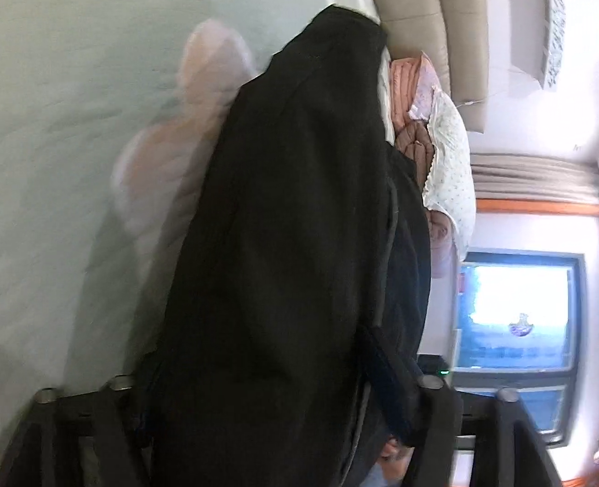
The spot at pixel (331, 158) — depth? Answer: It's 110 millimetres away.
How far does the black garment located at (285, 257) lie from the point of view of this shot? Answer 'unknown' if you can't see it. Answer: 93 millimetres or so.
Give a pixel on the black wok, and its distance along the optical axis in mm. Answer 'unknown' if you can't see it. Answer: unknown
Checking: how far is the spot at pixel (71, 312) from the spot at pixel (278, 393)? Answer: Around 75 millimetres, point to point.
